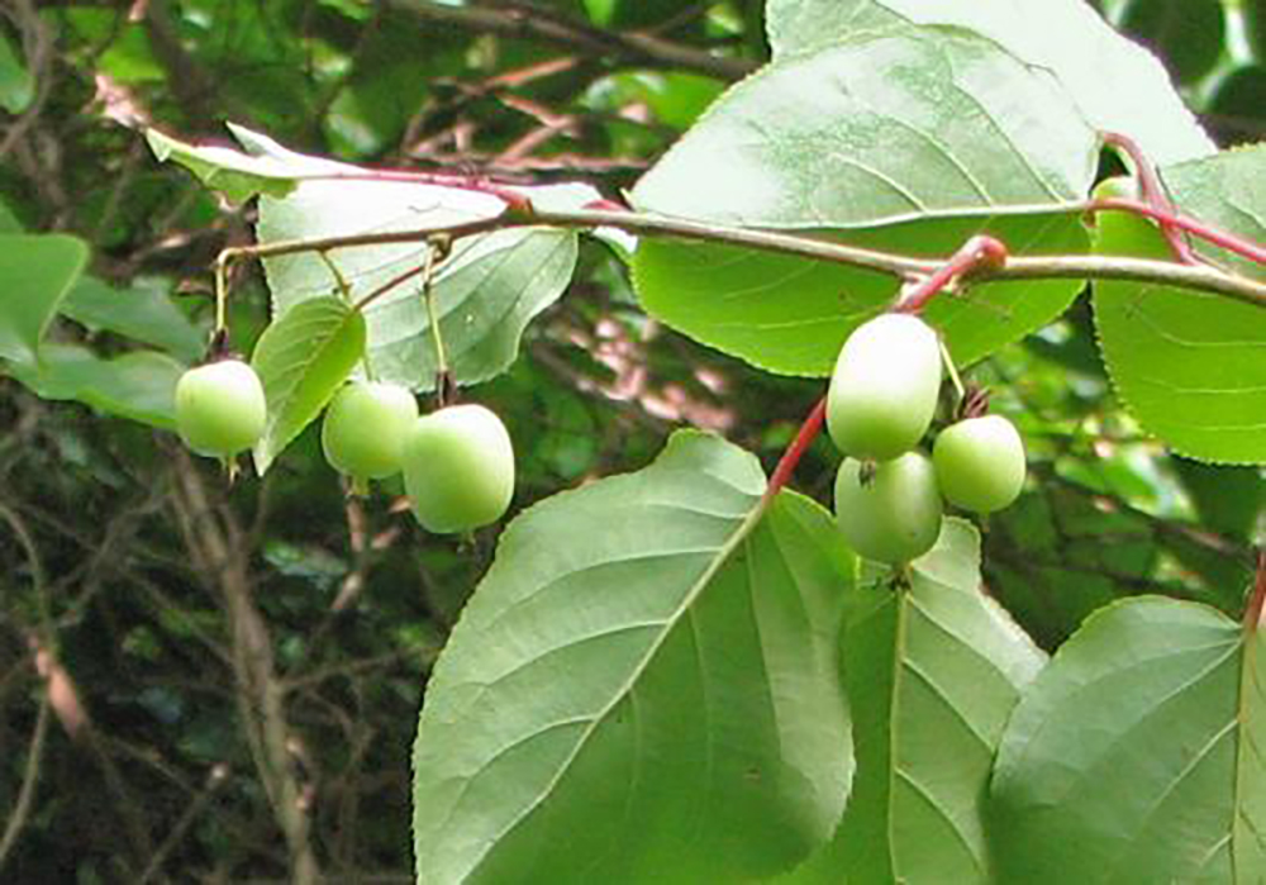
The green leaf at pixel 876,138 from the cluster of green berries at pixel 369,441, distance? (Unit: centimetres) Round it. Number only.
11
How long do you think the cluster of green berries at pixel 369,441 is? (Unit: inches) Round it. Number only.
2
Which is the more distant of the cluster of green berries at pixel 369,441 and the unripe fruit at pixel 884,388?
cluster of green berries
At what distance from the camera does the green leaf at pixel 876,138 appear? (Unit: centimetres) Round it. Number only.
50
